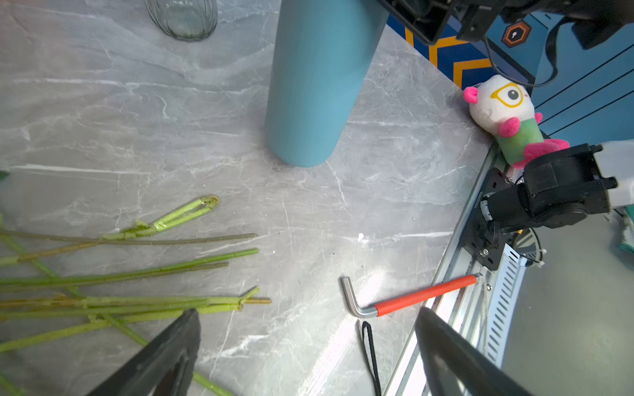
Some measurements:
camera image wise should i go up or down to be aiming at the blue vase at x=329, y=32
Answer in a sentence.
In the wrist camera frame, the gripper points at the blue vase at x=329, y=32 by going up.
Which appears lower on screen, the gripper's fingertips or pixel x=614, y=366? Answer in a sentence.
Pixel x=614, y=366 is lower in the picture.
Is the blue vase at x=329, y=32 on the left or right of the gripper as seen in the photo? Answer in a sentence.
To bring the tool in line with the blue vase at x=329, y=32, nudge it right.
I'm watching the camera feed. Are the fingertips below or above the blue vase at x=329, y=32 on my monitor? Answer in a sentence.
The fingertips appear below the blue vase at x=329, y=32 in the picture.
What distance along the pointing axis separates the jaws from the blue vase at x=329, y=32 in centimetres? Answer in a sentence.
The approach-axis offset between the TCP and the blue vase at x=329, y=32 is 13.1 centimeters.
